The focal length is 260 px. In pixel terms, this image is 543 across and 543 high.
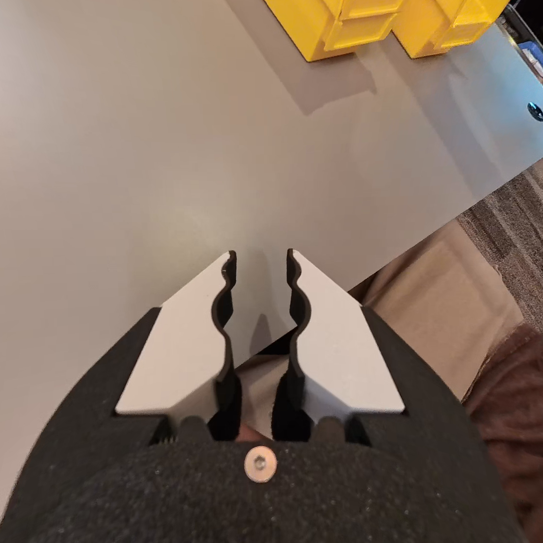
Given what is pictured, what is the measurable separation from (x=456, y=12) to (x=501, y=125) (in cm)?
16.5

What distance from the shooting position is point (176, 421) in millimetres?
61

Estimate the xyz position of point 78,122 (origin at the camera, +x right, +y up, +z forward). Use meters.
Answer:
(-0.143, 0.110, 0.195)

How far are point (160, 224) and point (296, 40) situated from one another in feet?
0.826

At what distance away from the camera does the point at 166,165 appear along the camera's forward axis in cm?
20.7

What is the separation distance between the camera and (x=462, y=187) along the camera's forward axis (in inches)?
12.43

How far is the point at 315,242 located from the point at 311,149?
0.097 meters

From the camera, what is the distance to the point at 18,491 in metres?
0.048

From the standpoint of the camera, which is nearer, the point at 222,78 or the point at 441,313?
the point at 222,78

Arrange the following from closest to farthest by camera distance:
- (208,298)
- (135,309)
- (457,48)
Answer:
(208,298) < (135,309) < (457,48)

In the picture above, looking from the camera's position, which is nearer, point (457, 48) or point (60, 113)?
point (60, 113)

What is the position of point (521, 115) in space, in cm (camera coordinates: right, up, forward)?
(37.0, 23.0, 41.1)

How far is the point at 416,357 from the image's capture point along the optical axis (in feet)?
0.251

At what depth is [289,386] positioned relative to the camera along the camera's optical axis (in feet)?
0.258

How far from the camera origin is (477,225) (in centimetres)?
131.2

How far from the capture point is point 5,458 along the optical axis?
0.128 m

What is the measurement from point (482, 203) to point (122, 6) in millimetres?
1648

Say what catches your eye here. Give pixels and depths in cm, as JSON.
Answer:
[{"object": "single yellow bin", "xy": [443, 8], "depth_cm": 30.9}, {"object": "grey table", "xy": [121, 137], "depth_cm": 20.2}]
